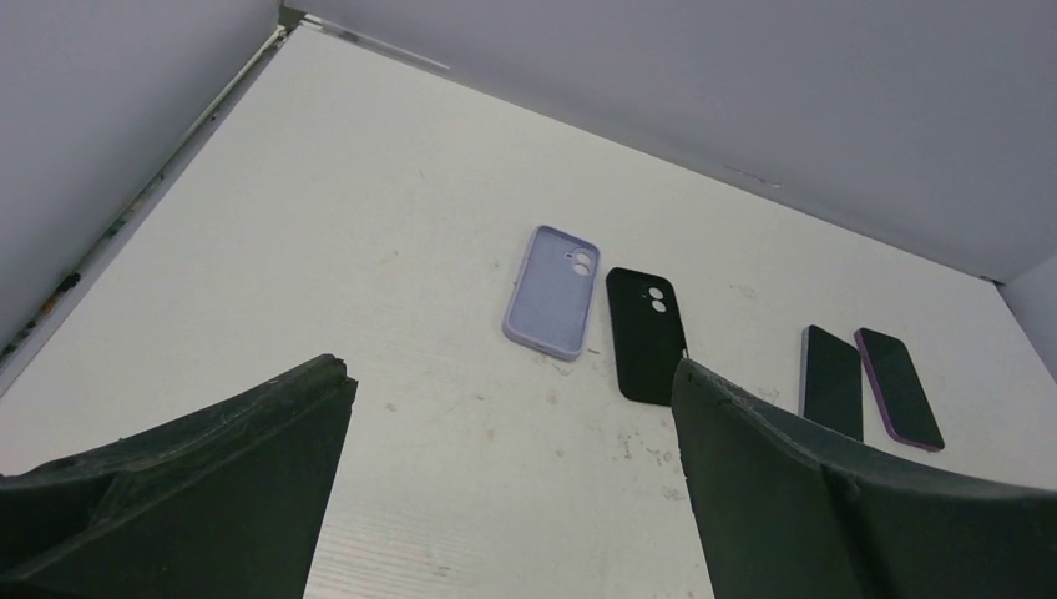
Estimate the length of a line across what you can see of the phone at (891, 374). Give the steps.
Real size ≈ 14.5 cm
Opposite edges: (874, 331), (920, 447)
Size in the image = √((920 − 874)² + (447 − 331)²) = 125 px
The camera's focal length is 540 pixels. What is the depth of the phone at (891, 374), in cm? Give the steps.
Depth = focal length × real size / size in the image = 540 × 14.5 / 125 = 62.6 cm
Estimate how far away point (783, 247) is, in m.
0.716
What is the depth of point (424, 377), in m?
0.431
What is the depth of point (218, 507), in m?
0.087
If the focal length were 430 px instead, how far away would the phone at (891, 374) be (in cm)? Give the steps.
Depth = focal length × real size / size in the image = 430 × 14.5 / 125 = 49.9 cm
